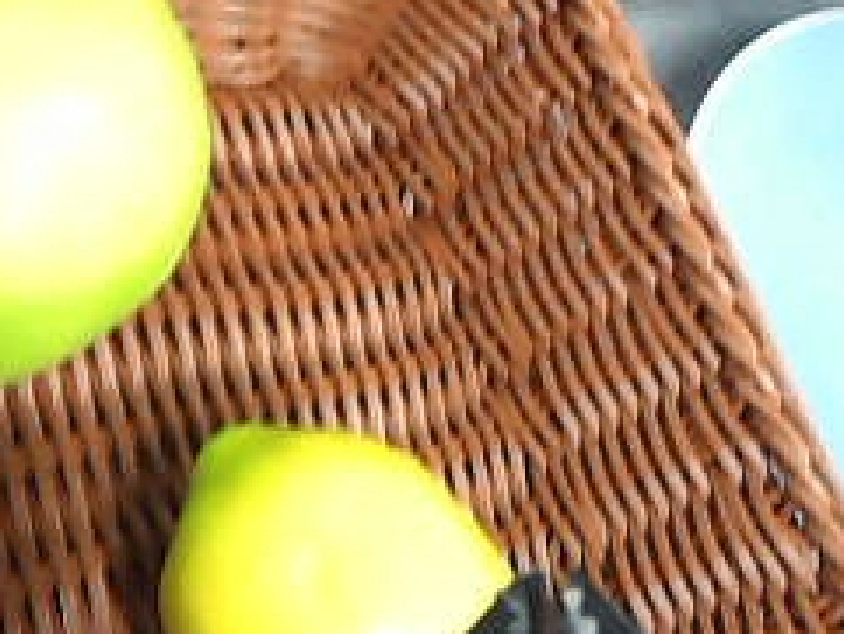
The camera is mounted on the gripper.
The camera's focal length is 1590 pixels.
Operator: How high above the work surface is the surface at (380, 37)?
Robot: 0.8in
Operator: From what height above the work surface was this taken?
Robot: 11.5in
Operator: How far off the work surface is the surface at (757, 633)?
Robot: 1.7in
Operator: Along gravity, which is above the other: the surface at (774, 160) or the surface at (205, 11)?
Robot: the surface at (205, 11)
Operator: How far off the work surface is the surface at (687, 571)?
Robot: 1.4in
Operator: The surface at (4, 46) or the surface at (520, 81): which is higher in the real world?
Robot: the surface at (4, 46)
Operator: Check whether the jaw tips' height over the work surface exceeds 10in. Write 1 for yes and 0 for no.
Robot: 0
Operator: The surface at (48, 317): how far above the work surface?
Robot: 2.4in
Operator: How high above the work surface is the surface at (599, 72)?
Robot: 2.3in
